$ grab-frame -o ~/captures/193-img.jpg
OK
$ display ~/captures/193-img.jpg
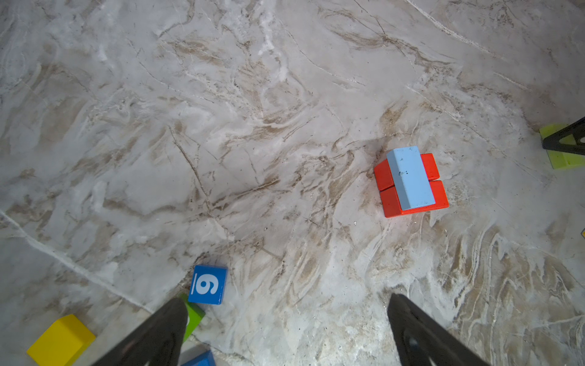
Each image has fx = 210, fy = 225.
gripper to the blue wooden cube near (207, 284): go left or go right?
Left
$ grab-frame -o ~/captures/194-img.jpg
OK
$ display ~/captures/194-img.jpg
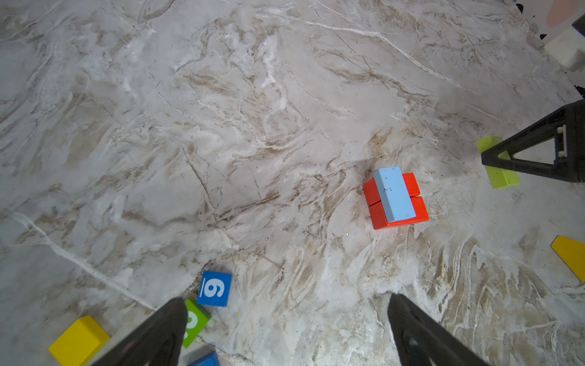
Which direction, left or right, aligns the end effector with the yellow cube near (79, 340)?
Left
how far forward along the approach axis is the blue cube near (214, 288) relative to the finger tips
Around 8.9 cm
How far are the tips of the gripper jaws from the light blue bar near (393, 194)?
Around 20.1 cm
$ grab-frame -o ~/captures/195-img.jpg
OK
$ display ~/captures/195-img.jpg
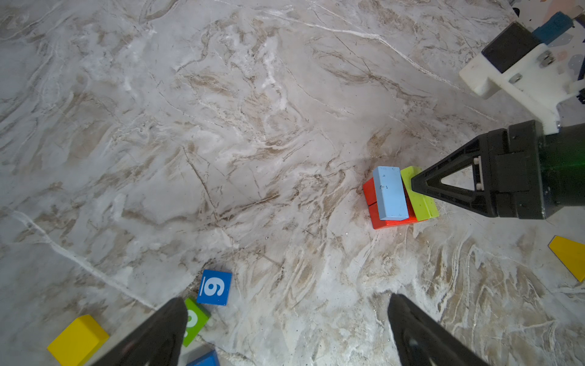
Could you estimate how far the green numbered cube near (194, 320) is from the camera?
Around 20.3 cm
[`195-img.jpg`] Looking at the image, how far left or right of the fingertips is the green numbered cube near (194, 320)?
9.1 cm to the left
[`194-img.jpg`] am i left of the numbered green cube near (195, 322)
No
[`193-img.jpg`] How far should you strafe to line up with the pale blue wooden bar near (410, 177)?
12.8 cm to the right
